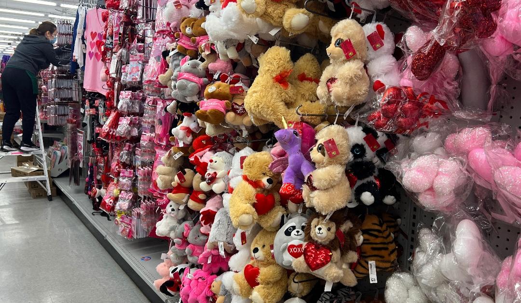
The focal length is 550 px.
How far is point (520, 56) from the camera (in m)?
1.29
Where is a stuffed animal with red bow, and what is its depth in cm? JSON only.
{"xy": [256, 195], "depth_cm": 182.5}
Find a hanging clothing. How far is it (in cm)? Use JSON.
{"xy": [93, 51], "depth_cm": 425.3}
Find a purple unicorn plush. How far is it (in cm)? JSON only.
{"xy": [294, 160], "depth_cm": 168.7}
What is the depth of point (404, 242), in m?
1.73
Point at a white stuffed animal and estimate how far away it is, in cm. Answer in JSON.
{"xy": [381, 55], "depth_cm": 160.5}
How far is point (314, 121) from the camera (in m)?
1.81
